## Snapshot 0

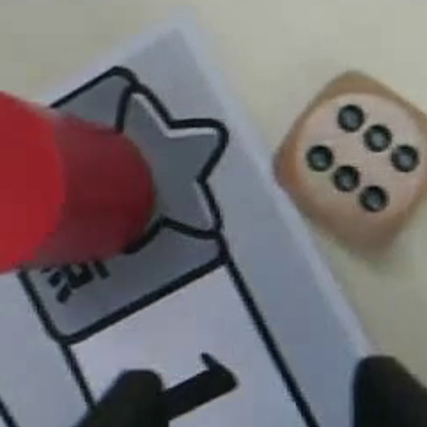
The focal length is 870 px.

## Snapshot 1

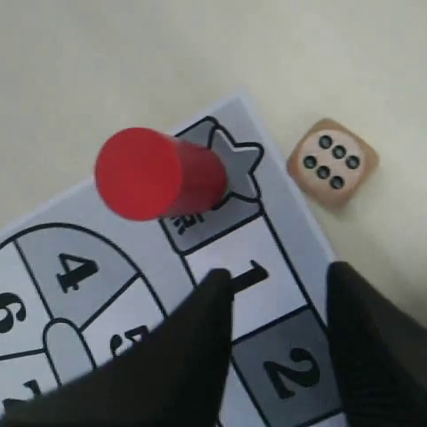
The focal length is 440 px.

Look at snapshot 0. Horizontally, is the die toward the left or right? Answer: Right
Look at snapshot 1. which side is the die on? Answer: Right
